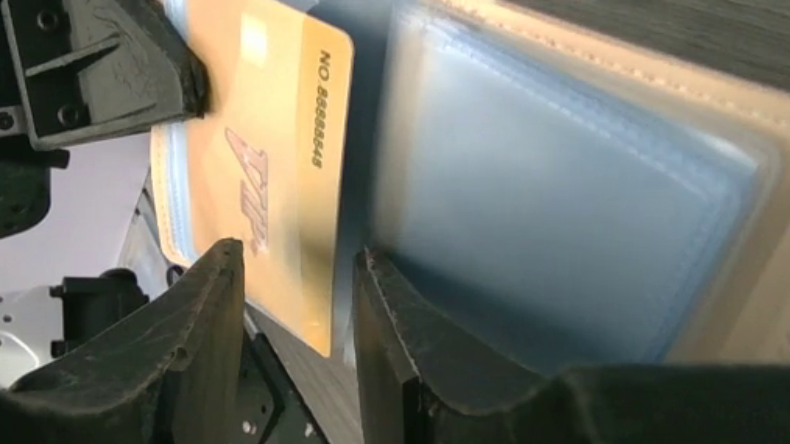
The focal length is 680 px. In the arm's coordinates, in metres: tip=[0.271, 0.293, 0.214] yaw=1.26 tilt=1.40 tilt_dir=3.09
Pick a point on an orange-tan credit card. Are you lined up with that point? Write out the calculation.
Orange-tan credit card: at (267, 137)
Where the gripper would land if lowered straight down: (296, 254)
Gap right in the image ≈ 0.006 m (measured parallel to the ground, though from here the point appears left of the landing spot)
Gap up in the image ≈ 0.023 m
Image right, in the arm's axes = (cos(yaw), sin(yaw)) = (cos(1.26), sin(1.26)) = (0.306, 0.952)
Image up, in the arm's axes = (-sin(yaw), cos(yaw)) = (-0.952, 0.306)
Move = gap right × image right + gap up × image up = 0.006 × (0.306, 0.952) + 0.023 × (-0.952, 0.306) = (-0.020, 0.013) m
Target = tip + move = (0.271, 0.293) + (-0.020, 0.013) = (0.251, 0.306) m
Length of the move = √((-0.020)² + 0.013²) = 0.024 m
Lined up (within 0.02 m)? 0.024 ≥ 0.02, so no
